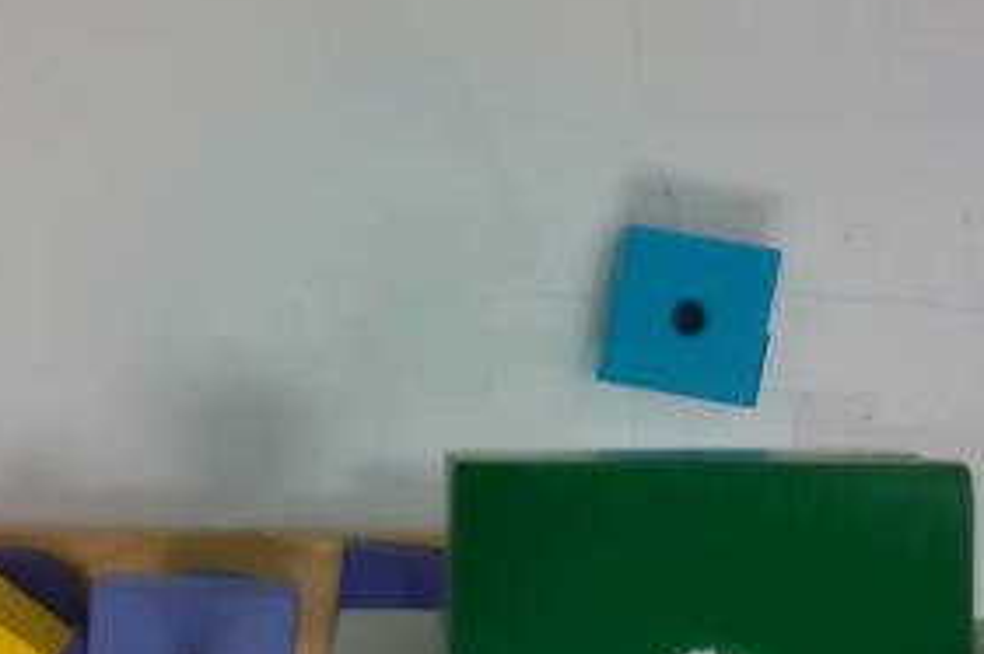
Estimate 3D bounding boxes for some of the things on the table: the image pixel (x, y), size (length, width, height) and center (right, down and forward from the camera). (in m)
1. blue square block: [691, 313]; [0.070, 0.070, 0.025]; [0.087, -0.005, 0.491] m

